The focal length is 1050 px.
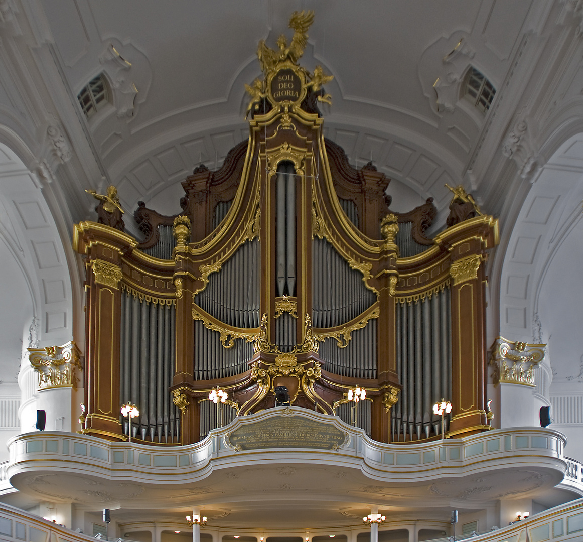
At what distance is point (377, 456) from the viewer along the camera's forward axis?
22.6 metres

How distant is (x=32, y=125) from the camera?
23.8m

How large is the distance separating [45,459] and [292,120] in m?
10.4

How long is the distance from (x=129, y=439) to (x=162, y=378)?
199 centimetres

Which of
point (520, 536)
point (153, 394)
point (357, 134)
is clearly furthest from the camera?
point (357, 134)

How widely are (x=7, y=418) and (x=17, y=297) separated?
333 cm

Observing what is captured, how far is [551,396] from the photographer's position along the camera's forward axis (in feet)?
94.8

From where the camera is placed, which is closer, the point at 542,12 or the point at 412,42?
the point at 542,12

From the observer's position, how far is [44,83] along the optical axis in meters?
23.5

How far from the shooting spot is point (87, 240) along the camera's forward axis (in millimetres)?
25516

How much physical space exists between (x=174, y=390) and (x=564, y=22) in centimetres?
1186

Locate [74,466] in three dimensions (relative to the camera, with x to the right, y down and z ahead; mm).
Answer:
(-4502, 4056, 21766)

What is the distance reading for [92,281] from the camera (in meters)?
25.3

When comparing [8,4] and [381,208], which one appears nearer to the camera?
[8,4]

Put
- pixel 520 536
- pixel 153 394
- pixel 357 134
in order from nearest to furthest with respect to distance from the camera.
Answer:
pixel 520 536 → pixel 153 394 → pixel 357 134

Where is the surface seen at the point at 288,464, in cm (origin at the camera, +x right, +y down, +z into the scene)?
(-6, 397, 2159)

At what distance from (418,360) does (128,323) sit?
703 centimetres

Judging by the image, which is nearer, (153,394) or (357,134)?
(153,394)

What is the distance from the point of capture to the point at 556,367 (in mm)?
29219

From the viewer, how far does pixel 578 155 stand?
23.2 meters

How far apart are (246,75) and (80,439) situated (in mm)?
11305

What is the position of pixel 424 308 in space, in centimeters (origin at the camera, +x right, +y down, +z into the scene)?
(326, 92, 2577)

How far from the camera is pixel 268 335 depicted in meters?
24.2
